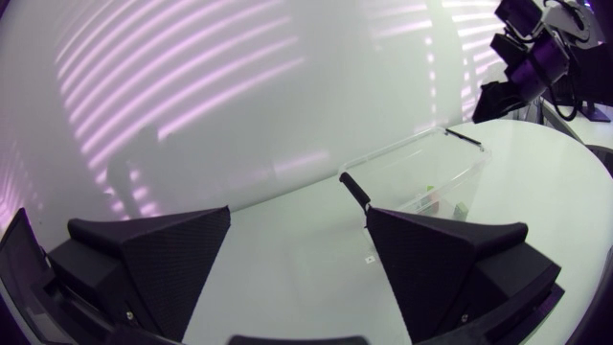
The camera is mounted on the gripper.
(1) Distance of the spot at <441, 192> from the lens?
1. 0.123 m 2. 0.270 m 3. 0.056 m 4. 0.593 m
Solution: 2
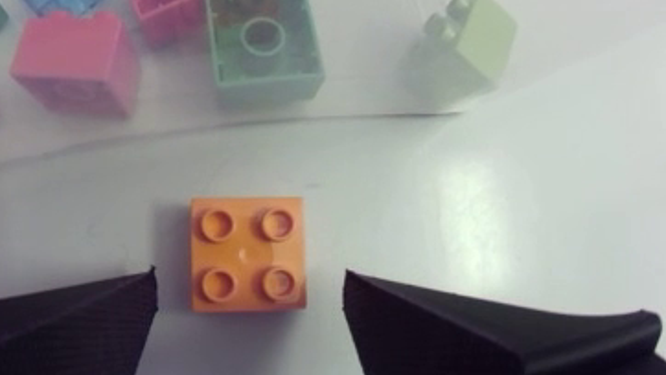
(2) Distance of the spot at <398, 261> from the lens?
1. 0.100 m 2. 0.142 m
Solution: 2
